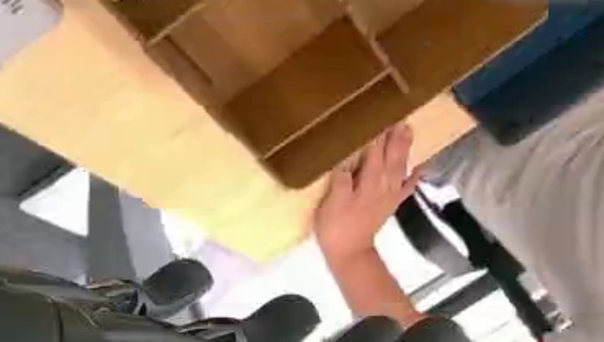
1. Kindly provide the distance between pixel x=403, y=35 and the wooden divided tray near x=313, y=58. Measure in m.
0.062
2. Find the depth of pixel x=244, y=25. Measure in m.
0.444
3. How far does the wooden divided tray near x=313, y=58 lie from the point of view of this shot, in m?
0.456
